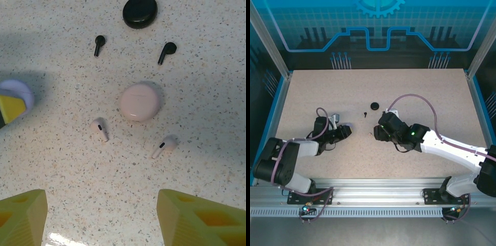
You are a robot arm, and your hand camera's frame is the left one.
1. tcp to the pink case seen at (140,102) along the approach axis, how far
16.4 centimetres
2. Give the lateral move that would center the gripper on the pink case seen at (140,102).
right 4.8 centimetres
